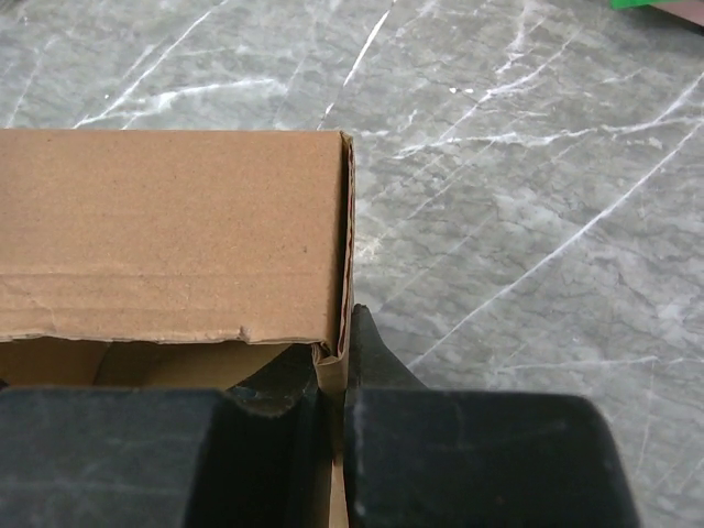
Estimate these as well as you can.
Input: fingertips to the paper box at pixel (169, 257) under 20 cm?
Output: Yes
